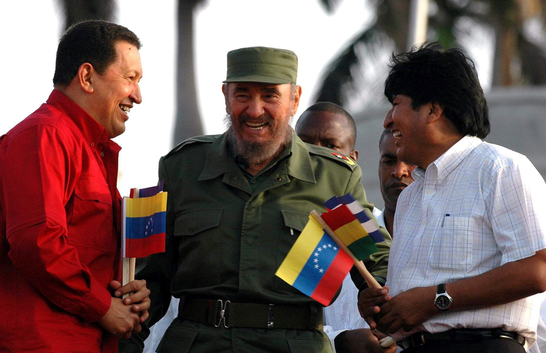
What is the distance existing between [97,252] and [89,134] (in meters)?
0.63

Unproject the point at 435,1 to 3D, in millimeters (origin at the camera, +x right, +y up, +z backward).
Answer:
(4670, 5014, -45187)

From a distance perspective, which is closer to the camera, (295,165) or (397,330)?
(397,330)

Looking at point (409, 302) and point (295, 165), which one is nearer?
point (409, 302)

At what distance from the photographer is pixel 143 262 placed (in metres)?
8.38

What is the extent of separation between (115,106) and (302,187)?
116cm

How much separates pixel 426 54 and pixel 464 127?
1.64ft

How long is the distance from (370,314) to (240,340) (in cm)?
76

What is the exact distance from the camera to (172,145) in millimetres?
34656

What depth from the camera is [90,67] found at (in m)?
7.69

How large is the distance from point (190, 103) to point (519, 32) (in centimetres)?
1388

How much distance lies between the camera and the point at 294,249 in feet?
23.4

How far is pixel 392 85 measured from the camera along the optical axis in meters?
7.84

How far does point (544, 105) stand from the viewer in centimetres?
2666

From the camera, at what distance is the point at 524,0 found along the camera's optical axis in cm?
4347

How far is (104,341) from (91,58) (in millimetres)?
1391

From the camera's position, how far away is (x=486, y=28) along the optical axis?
45.0 meters

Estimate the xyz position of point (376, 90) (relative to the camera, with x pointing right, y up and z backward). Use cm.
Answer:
(275, 228, -4197)

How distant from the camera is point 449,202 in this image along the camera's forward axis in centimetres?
714

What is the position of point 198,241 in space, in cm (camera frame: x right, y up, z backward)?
(-39, -34, -815)

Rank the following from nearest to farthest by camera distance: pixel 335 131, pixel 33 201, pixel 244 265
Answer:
pixel 33 201 → pixel 244 265 → pixel 335 131

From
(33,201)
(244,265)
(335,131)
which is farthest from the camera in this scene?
(335,131)

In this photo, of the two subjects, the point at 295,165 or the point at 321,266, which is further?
the point at 295,165
